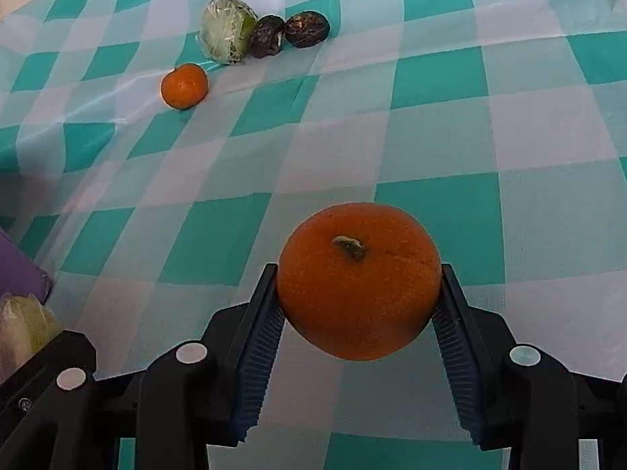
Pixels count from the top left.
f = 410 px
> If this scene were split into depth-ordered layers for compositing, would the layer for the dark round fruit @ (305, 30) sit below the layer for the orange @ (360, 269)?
yes
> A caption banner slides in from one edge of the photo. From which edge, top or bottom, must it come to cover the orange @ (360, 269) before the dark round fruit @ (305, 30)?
bottom
